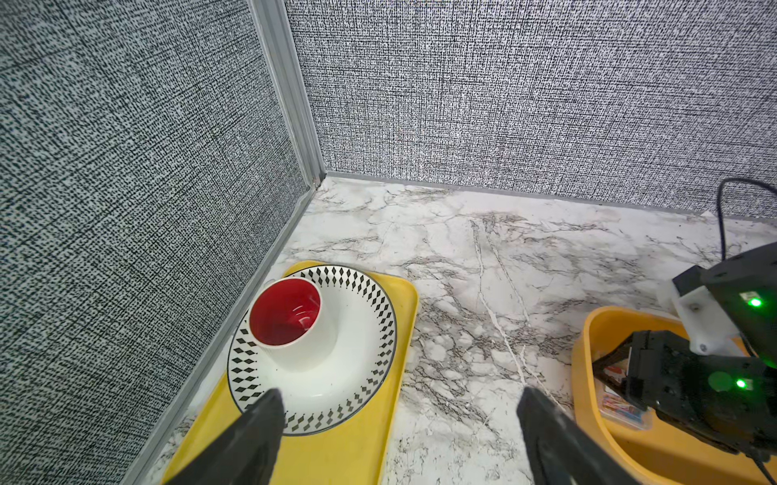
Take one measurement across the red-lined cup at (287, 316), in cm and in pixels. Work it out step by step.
Real span ≈ 10.2 cm
Edges: (272, 283), (311, 367)
Span in pixels = √((311 − 272)² + (367 − 283)²) = 93 px
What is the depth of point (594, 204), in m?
0.533
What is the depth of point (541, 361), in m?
0.343
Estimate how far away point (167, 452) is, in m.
0.291
